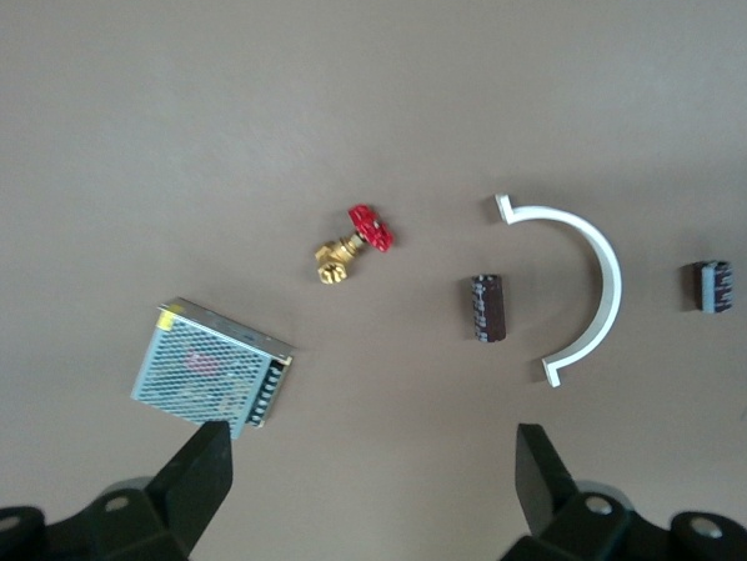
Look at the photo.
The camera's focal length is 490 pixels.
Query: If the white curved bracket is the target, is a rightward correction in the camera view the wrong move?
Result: no
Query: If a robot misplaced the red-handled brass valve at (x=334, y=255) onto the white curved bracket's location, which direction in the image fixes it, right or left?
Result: left
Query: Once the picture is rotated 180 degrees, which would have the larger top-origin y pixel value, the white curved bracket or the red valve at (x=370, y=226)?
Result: the red valve
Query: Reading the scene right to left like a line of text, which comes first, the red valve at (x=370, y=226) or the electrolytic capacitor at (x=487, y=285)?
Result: the electrolytic capacitor
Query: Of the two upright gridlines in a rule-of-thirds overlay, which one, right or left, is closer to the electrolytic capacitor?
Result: right
